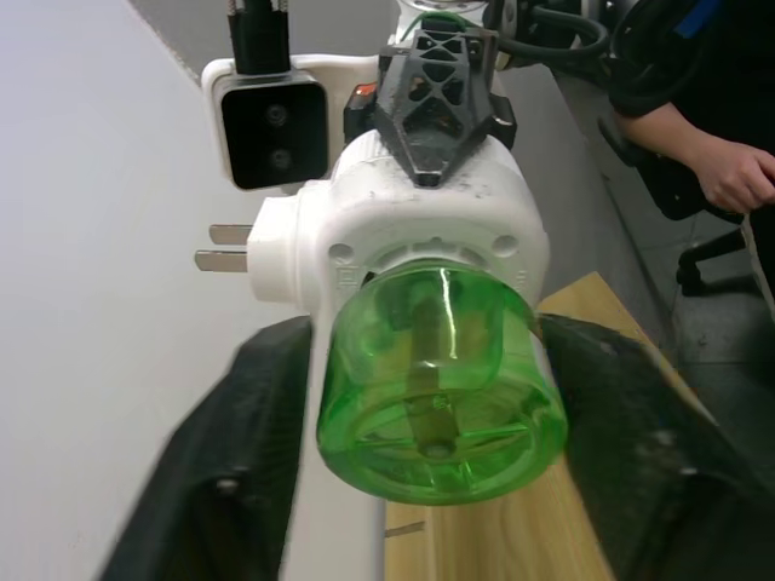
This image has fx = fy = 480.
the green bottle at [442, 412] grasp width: 0.04 m
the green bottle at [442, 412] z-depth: 0.08 m
